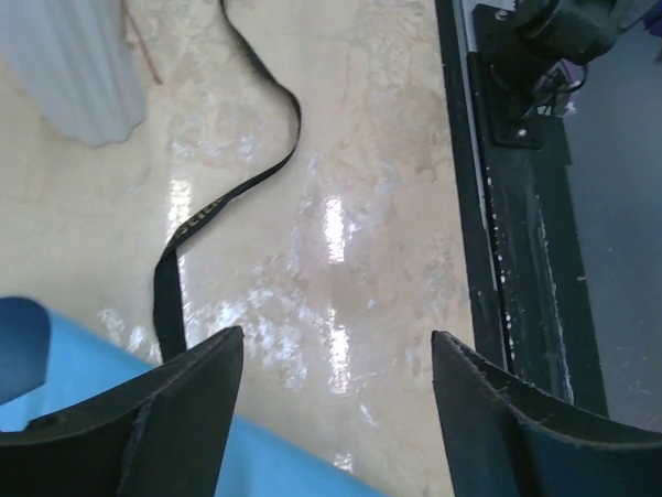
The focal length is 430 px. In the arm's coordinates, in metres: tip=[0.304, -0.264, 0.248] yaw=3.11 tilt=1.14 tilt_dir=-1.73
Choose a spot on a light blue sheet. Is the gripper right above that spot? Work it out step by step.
Light blue sheet: at (272, 485)
Going straight down, the gripper lands at: (275, 370)
Offset right in the image ≈ -0.004 m
Offset up in the image ≈ -0.077 m
Image right, in the arm's axes = (cos(yaw), sin(yaw)) = (cos(3.11), sin(3.11)) = (-1.000, 0.032)
Image up, in the arm's axes = (-sin(yaw), cos(yaw)) = (-0.032, -1.000)
Move = offset right × image right + offset up × image up = -0.004 × (-1.000, 0.032) + (-0.077) × (-0.032, -1.000) = (0.006, 0.077) m
New position = tip + move = (0.304, -0.264) + (0.006, 0.077) = (0.310, -0.187) m
Length of the move = √(0.006² + 0.077²) = 0.077 m
Lined up (within 0.02 m)? 0.077 ≥ 0.02, so no
